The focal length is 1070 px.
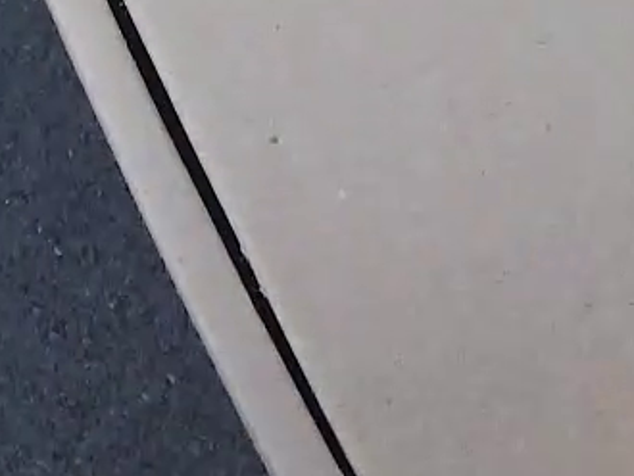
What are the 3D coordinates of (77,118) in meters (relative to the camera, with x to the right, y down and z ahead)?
(-0.045, -0.022, 0.196)

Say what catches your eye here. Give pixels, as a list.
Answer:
- thin dark slit [202,185]

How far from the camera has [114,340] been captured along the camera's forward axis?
7.53 inches

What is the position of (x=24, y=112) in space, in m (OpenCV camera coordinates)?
(-0.056, -0.024, 0.195)

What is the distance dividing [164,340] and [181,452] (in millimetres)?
21

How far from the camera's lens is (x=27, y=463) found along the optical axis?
186 millimetres

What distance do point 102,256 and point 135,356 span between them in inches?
0.76

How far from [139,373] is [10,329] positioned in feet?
0.084

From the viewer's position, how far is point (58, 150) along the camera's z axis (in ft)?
0.639

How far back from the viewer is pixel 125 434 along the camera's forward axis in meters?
0.189

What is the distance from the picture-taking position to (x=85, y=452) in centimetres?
18.8

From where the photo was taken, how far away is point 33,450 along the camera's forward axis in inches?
7.36

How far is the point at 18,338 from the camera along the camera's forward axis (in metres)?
0.189

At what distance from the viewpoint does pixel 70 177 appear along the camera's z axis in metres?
0.194
